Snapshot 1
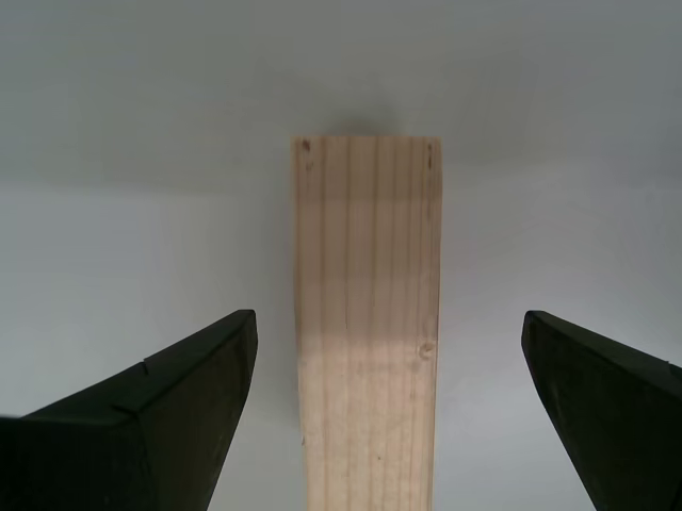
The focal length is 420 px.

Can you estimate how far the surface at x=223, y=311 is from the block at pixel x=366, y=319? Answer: about 8.9 centimeters
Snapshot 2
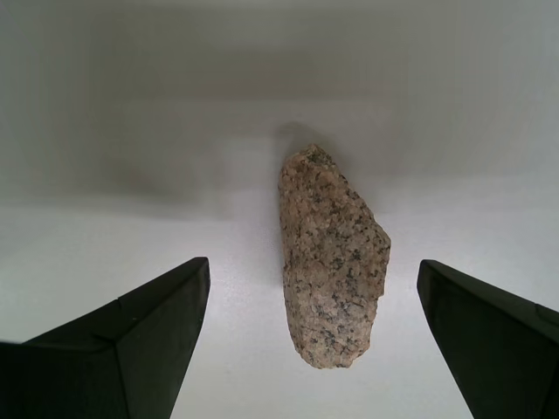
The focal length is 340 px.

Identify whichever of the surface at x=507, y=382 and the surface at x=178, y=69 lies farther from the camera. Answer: the surface at x=178, y=69
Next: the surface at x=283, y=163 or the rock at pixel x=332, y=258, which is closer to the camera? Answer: the rock at pixel x=332, y=258
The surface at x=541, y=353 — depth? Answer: about 6.1 centimeters
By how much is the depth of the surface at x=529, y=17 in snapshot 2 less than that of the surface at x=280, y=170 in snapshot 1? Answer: 4.0 centimeters
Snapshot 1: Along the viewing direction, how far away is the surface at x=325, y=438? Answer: about 11.2 centimeters
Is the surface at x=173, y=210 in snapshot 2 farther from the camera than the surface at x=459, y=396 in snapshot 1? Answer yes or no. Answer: no
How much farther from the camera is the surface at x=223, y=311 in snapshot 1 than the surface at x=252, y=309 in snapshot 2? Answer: 2.6 centimeters
